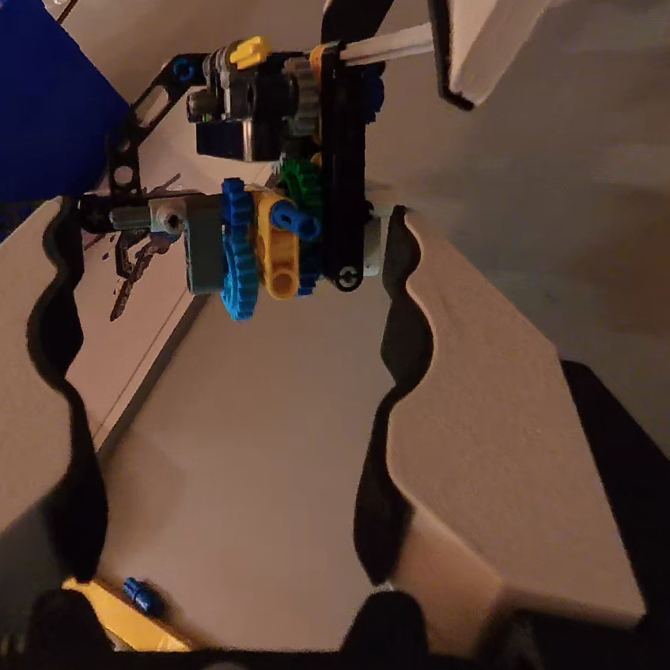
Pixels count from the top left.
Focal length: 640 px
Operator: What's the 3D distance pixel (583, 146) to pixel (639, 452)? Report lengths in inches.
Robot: 4.9 inches
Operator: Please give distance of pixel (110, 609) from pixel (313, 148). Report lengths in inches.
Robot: 5.7 inches
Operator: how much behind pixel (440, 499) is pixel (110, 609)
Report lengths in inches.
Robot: 4.4 inches
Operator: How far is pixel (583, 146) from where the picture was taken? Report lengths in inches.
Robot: 7.3 inches
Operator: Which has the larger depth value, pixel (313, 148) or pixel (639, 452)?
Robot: Pixel (313, 148)
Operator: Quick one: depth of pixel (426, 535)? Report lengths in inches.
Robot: 2.9 inches
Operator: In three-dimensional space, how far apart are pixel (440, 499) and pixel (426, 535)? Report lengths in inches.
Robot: 0.2 inches
